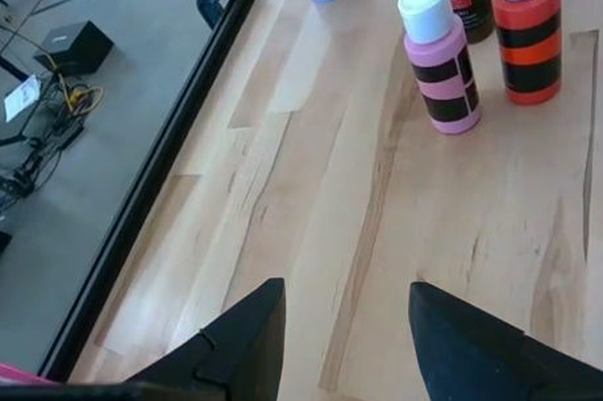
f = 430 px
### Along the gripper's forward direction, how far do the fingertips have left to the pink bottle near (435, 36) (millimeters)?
Still 157 millimeters.

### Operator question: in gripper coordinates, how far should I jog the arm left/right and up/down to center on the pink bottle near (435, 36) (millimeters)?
Move 58 millimeters to the right and 73 millimeters up.

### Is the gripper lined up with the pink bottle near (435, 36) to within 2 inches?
no

